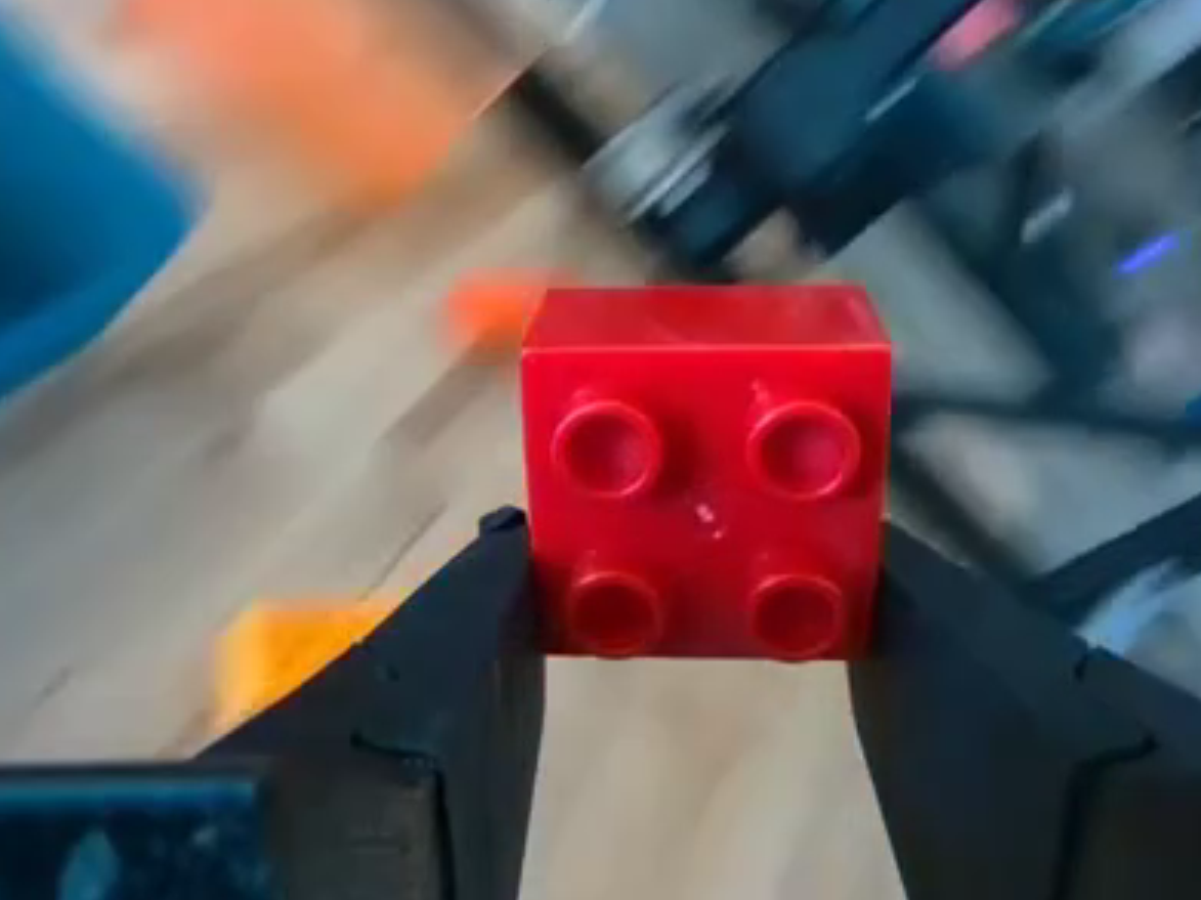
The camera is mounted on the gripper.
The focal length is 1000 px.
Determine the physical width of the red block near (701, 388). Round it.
The real width of the red block near (701, 388) is roughly 3 cm.
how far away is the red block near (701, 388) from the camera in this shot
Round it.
From where the picture was taken, the red block near (701, 388) is about 8 cm away.
